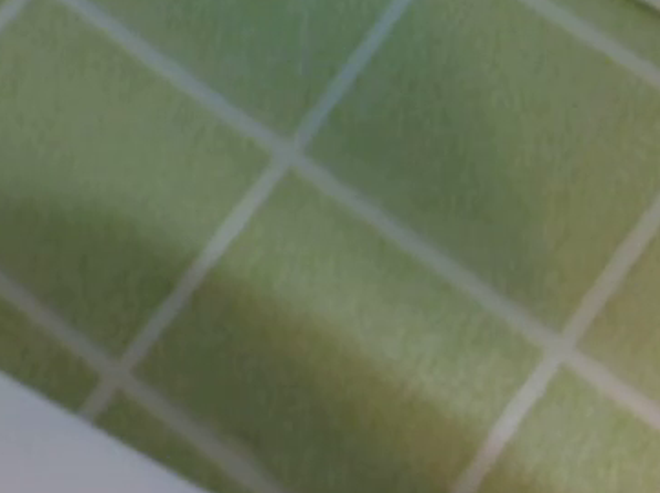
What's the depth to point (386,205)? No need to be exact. Approx. 0.18 m
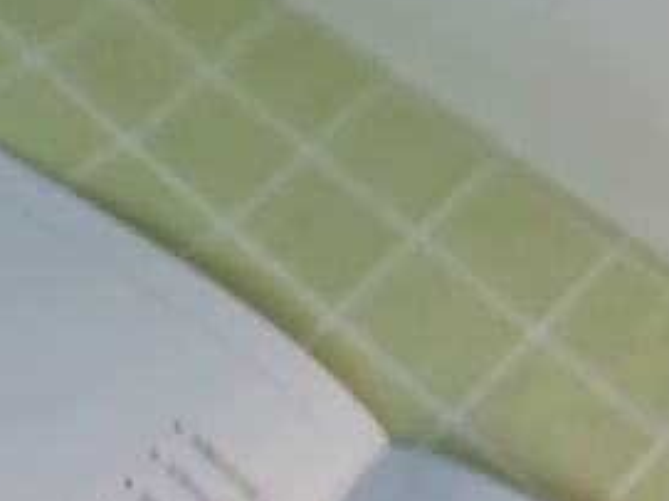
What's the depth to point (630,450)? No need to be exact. Approx. 0.45 m
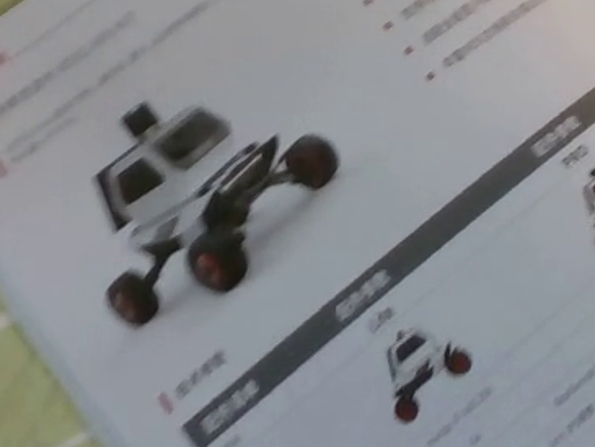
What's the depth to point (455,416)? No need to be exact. Approx. 0.30 m
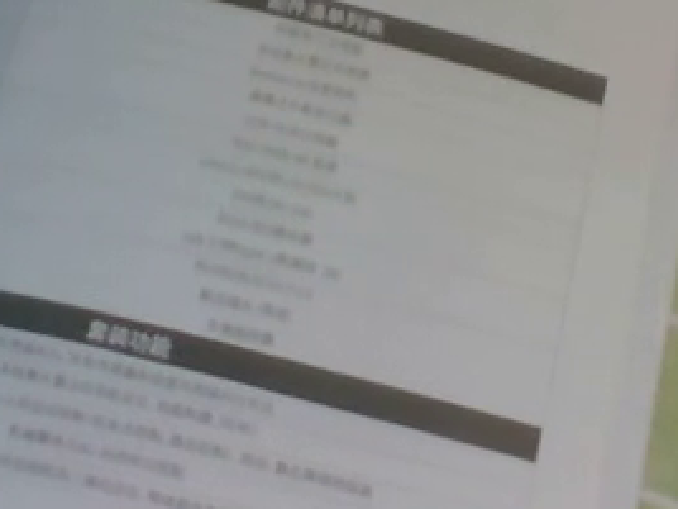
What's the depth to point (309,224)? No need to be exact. Approx. 0.35 m
